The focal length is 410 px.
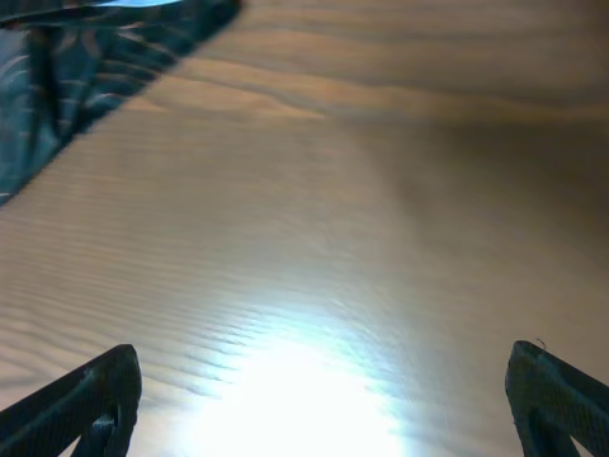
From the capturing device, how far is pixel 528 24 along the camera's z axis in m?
0.211

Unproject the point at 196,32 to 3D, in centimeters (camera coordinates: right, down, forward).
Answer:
(-6.8, -12.3, 25.9)

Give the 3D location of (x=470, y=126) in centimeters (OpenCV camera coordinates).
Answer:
(8.9, -5.5, 21.7)

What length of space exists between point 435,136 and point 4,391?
1.070 ft

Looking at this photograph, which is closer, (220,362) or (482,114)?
(482,114)

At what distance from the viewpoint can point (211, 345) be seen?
249 mm

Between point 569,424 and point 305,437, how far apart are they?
0.188 m

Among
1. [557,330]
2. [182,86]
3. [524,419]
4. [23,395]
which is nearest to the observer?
[524,419]

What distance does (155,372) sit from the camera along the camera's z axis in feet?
0.847

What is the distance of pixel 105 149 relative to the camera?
27.2 centimetres

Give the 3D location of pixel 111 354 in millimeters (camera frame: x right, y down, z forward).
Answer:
(-40, 26, 87)

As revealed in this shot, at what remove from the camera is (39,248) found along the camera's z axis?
283 mm

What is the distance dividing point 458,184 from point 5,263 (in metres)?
0.301

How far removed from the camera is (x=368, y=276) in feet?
0.746

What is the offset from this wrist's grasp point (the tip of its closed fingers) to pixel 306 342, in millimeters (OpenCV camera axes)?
(-2, 30, 140)

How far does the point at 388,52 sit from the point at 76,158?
21.1 cm

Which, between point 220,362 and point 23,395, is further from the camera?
point 23,395

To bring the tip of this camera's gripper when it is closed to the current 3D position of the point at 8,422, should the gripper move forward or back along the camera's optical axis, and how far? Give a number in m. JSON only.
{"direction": "back", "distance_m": 0.032}

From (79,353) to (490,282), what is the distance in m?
0.257

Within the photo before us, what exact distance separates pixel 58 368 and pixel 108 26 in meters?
0.229

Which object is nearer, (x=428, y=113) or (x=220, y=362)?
(x=428, y=113)

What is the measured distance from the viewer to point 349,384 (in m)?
0.228

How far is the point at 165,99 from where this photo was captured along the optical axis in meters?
0.263

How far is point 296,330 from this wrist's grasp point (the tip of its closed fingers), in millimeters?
144

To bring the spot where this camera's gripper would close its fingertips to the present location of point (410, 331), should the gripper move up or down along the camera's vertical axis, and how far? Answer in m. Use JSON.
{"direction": "down", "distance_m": 0.022}

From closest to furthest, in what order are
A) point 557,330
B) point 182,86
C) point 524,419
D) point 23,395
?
point 524,419
point 557,330
point 182,86
point 23,395

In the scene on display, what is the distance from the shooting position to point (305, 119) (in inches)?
9.43
